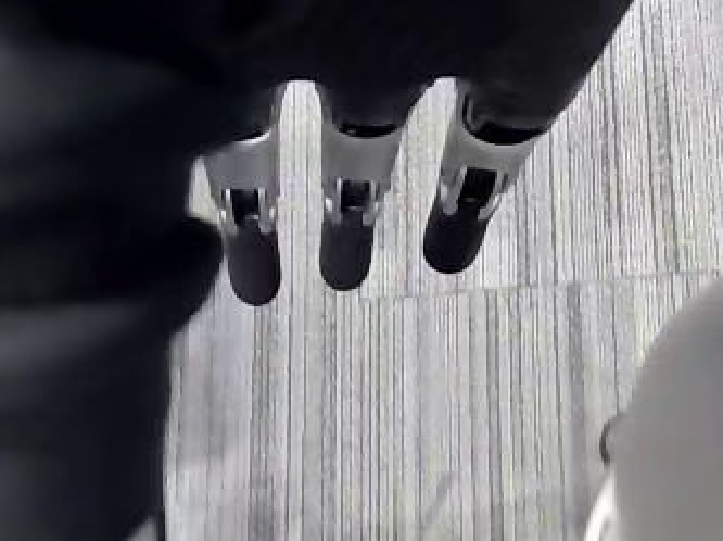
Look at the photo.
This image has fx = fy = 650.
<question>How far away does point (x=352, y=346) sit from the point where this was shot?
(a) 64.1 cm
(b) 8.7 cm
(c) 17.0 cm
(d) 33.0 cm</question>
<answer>(a)</answer>
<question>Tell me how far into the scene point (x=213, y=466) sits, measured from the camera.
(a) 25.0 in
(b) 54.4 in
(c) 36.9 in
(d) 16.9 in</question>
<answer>(a)</answer>
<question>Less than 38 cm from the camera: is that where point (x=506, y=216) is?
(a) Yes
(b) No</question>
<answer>(b)</answer>
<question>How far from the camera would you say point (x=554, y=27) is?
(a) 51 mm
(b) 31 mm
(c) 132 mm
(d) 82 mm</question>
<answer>(d)</answer>
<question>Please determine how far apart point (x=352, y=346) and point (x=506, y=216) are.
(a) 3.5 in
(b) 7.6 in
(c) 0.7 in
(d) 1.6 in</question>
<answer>(b)</answer>
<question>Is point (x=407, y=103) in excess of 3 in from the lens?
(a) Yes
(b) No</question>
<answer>(a)</answer>
